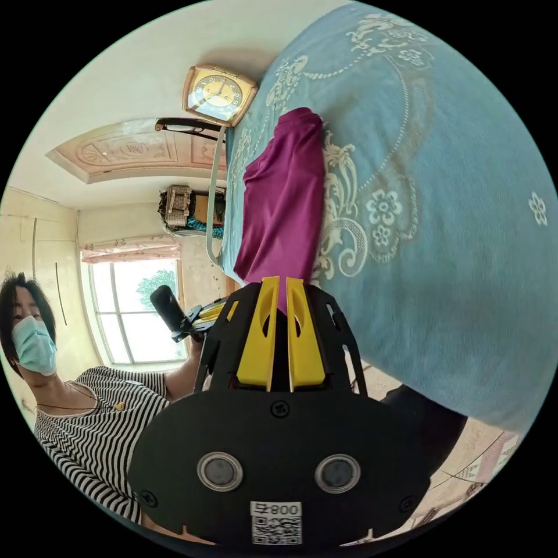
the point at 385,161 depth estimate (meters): 0.122
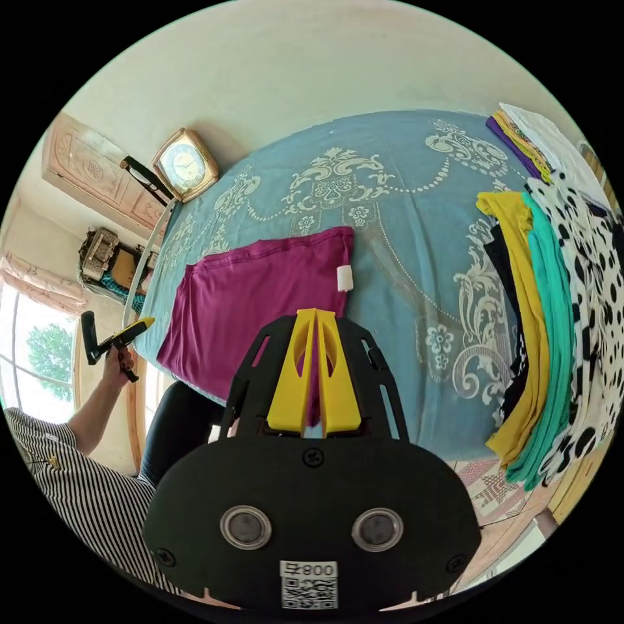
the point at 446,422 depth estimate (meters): 0.176
